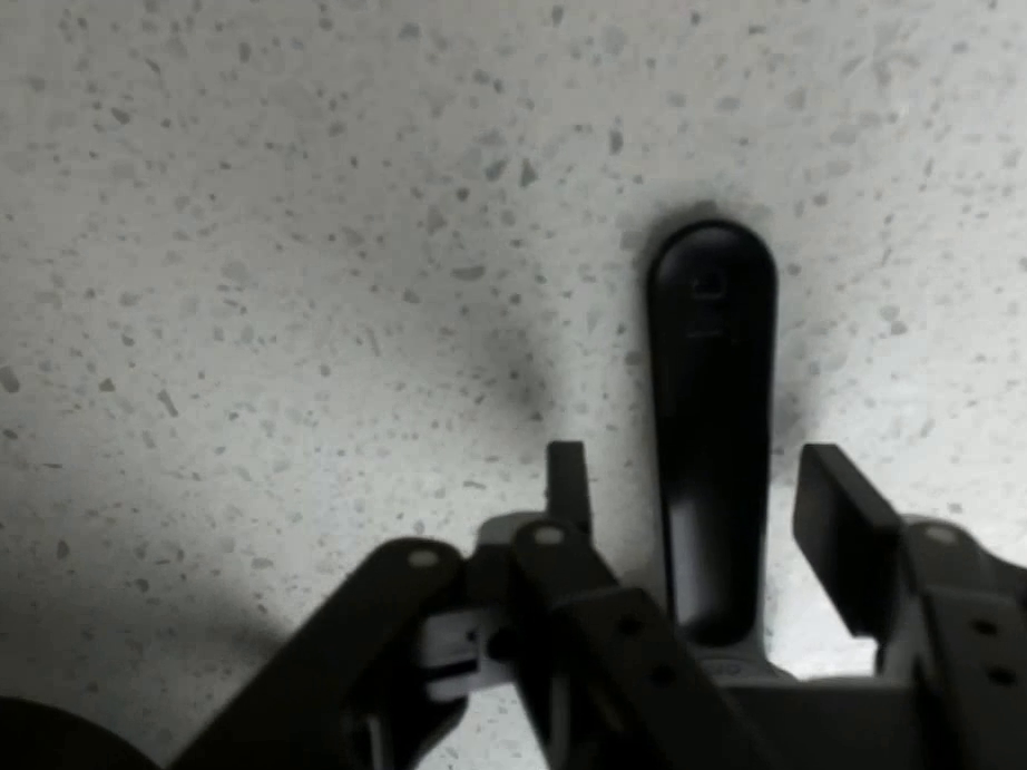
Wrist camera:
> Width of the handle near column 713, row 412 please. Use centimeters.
About 2 cm.
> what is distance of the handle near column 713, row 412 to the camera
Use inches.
Maybe 6 in.
